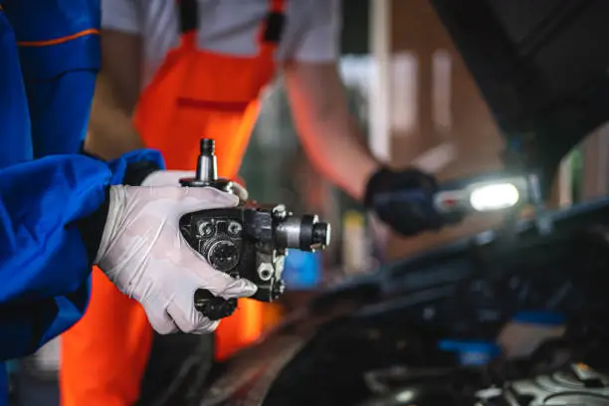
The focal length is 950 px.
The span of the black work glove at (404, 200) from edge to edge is 11.9 centimetres.
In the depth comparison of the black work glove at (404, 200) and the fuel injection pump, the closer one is the fuel injection pump.
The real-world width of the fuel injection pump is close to 12.7 centimetres.
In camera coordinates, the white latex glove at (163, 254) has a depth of 84.8 centimetres.
